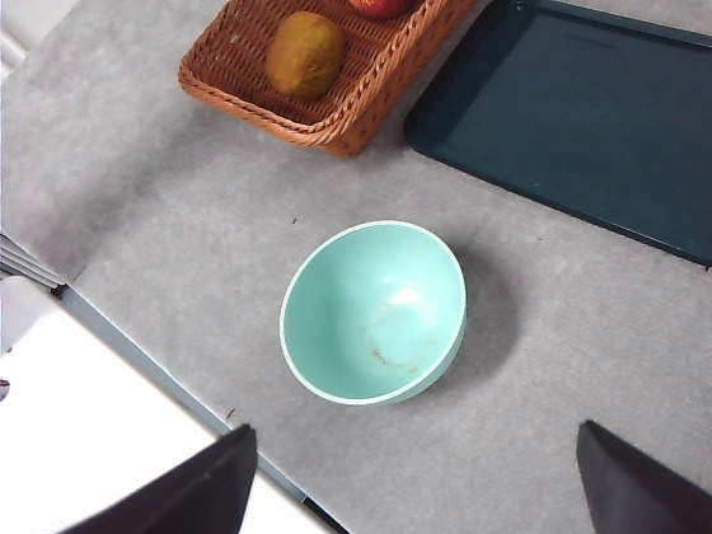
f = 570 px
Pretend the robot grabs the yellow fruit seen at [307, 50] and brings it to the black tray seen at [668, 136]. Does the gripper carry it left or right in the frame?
right

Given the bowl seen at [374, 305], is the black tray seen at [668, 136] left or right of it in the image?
right

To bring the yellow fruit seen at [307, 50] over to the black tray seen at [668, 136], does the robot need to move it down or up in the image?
down

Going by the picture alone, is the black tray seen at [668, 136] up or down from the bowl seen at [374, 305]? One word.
up

